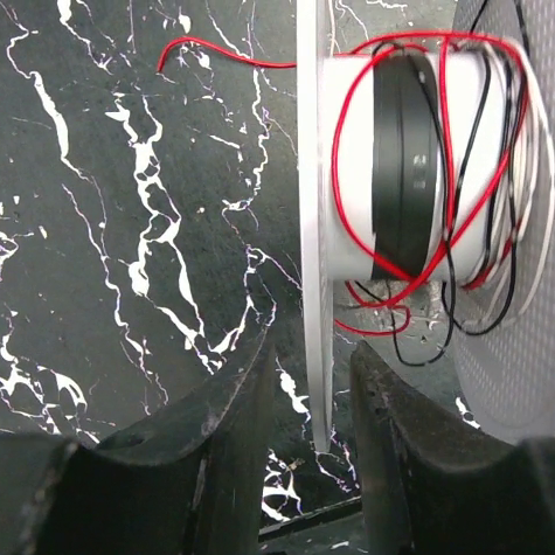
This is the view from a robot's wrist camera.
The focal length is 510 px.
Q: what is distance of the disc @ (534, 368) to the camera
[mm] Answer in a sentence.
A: The camera is separated from the disc @ (534, 368) by 136 mm.
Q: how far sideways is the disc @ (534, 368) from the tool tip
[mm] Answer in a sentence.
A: Relative to the jaws, the side-to-side position of the disc @ (534, 368) is 61 mm right.
